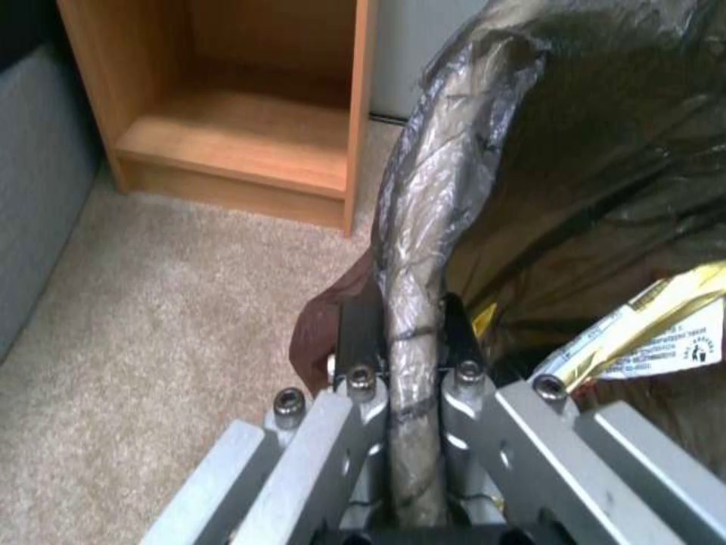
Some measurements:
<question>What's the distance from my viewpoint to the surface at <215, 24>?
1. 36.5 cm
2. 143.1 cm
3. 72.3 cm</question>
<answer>3</answer>
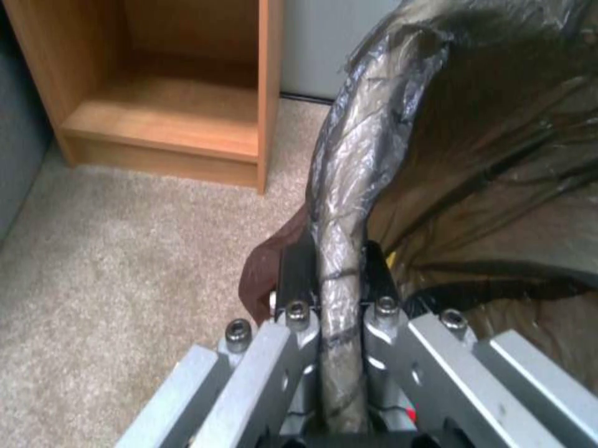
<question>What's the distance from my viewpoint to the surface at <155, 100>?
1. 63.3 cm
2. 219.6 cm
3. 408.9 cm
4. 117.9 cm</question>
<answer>1</answer>
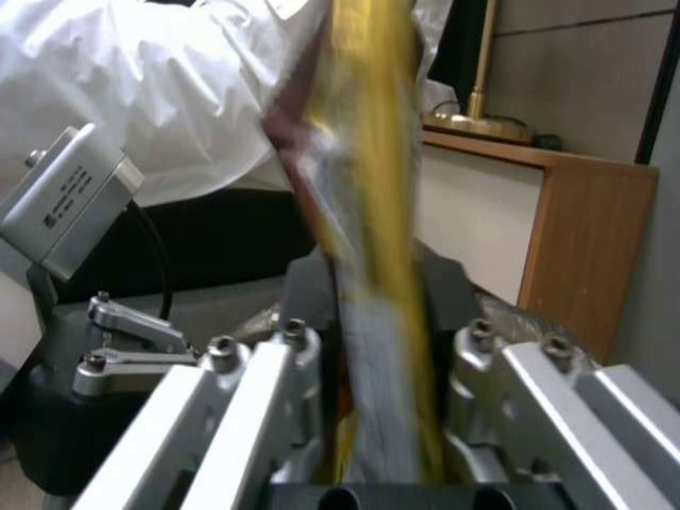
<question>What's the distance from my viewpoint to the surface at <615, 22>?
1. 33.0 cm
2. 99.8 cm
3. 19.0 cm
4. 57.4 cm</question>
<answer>4</answer>
